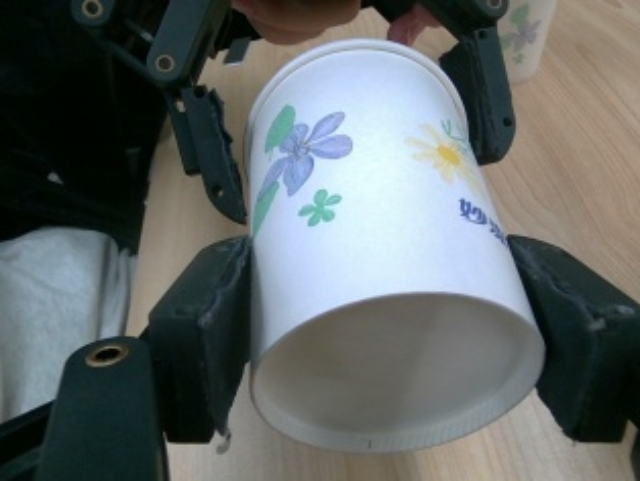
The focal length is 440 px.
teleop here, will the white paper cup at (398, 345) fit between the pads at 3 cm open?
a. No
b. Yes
a
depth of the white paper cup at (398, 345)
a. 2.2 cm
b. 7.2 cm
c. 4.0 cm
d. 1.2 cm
b
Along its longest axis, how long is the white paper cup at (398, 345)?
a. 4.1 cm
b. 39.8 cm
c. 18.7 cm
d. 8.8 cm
d
